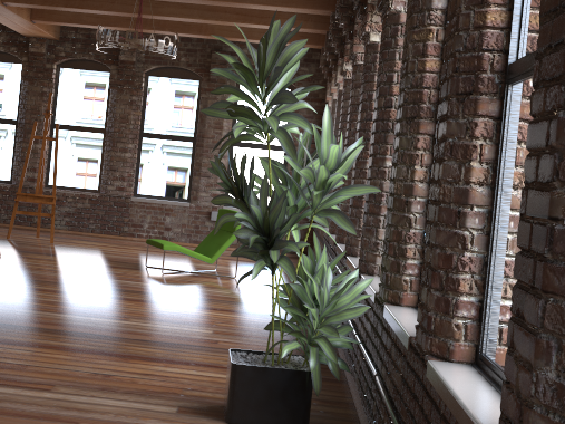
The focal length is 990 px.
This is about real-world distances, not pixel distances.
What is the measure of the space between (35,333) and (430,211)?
3937 mm

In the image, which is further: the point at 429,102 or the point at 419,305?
the point at 429,102

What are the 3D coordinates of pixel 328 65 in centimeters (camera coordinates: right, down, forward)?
(64, -205, 1381)

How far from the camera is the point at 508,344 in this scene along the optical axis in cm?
239

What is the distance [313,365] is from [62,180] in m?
11.7

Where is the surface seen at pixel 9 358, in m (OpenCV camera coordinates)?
(-1.66, 0.89, 5.95)

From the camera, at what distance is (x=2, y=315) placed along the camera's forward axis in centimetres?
745

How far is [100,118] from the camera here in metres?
15.9

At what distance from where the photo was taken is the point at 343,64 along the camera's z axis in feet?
35.3

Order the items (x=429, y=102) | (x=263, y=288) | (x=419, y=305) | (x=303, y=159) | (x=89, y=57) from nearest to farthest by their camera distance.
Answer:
(x=419, y=305) < (x=429, y=102) < (x=303, y=159) < (x=263, y=288) < (x=89, y=57)

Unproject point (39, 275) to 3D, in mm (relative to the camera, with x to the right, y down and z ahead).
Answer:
(-2509, 652, 10086)

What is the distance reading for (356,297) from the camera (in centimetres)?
500

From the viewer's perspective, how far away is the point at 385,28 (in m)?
6.51

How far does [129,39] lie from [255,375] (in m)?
4.92

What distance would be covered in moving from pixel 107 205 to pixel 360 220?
861 centimetres

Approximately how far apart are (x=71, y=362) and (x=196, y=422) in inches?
54.6

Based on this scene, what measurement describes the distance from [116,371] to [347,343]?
5.18 feet

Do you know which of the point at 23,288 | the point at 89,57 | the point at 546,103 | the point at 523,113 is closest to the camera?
the point at 546,103

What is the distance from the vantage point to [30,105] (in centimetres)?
1572

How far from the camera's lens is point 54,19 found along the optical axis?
45.2 ft

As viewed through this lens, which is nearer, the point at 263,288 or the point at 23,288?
the point at 23,288

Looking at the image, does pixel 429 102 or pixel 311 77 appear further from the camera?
pixel 311 77

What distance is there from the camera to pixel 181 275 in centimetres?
1151
